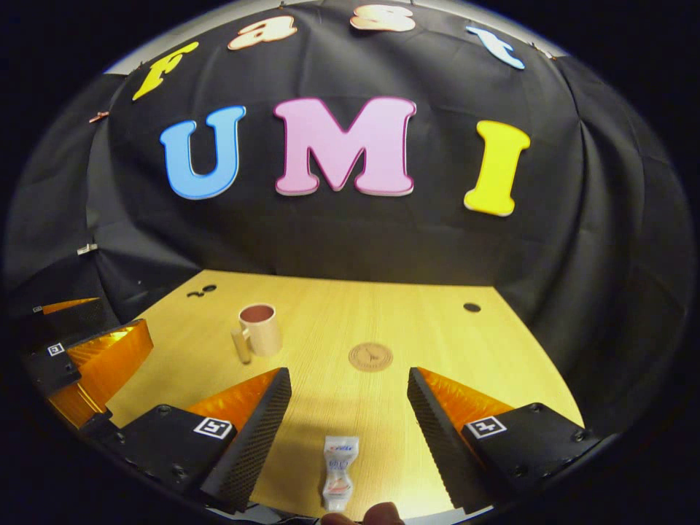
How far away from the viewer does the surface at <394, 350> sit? 17.5 inches
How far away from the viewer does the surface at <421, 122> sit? 17.3 inches
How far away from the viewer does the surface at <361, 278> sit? 28.2 inches
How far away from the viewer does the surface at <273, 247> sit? 27.1 inches
